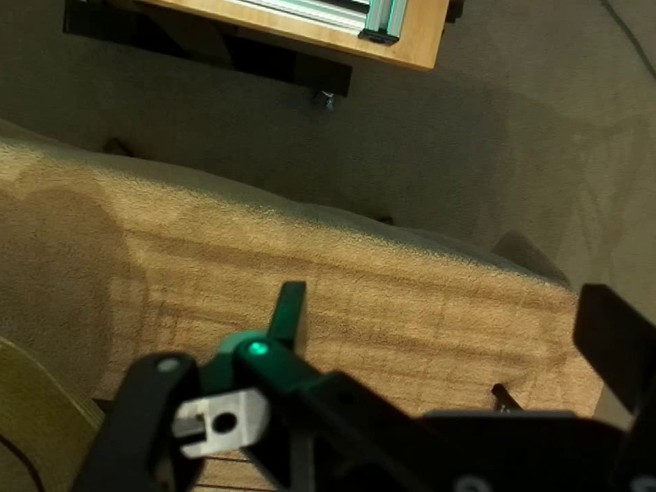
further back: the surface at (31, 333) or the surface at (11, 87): The surface at (11, 87)
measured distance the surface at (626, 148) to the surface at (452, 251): 93.8cm
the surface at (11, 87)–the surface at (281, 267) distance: 86.7cm
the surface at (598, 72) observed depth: 121.2cm
